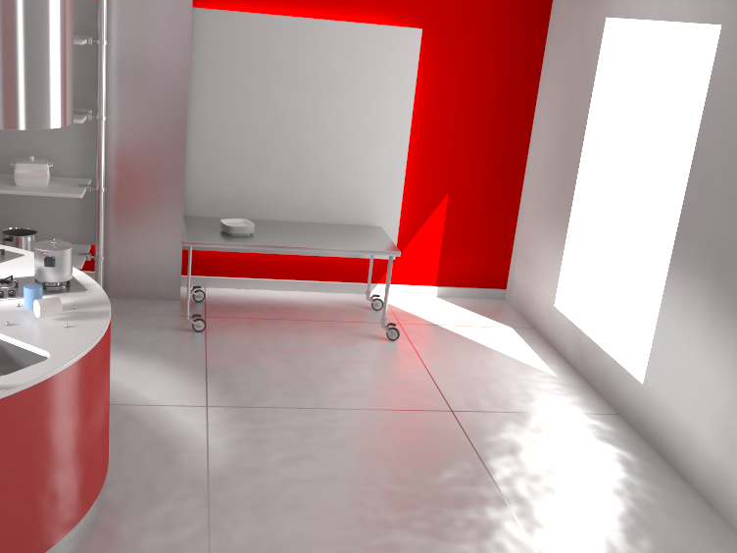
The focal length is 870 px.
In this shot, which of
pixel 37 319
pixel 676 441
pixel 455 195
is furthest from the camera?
pixel 455 195

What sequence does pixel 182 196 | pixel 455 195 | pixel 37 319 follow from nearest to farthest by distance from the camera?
pixel 37 319 < pixel 182 196 < pixel 455 195

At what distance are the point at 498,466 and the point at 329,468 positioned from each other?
942 millimetres

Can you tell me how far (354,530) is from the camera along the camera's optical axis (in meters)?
4.04

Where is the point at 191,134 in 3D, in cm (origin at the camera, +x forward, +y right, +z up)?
(645, -132, 106)

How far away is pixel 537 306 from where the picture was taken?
697 cm

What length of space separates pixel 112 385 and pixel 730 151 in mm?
3722

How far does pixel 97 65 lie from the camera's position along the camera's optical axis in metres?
5.86

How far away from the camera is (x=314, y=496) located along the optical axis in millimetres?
4286

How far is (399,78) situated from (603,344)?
2.47 metres

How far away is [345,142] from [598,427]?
282 centimetres

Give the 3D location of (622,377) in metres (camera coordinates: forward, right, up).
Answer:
(5.59, 1.61, -0.64)

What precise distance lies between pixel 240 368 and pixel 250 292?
1.54 m

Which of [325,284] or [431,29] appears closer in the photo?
[431,29]

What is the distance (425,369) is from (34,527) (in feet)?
10.3

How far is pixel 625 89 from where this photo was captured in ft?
20.4

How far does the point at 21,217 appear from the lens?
6.40 m

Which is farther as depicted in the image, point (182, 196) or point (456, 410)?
point (182, 196)

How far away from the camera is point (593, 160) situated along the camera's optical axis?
635 cm

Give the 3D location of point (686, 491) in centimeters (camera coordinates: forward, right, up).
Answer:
(476, 171, -116)

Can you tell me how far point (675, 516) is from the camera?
450cm

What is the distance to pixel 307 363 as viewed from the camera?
585 centimetres

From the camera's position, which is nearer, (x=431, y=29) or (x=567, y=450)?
(x=567, y=450)
